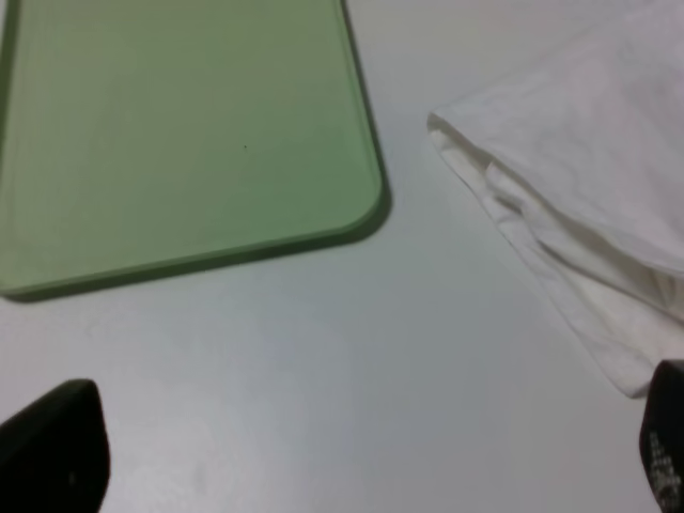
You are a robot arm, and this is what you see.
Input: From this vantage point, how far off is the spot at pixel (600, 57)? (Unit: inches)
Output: 16.1 in
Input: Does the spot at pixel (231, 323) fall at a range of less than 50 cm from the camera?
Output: yes
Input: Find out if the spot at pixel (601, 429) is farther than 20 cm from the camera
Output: no
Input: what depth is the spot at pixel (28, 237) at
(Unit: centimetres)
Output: 40.6 cm
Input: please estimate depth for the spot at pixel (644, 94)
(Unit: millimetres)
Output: 405 mm
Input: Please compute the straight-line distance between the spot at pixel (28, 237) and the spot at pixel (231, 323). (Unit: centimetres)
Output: 14.5 cm
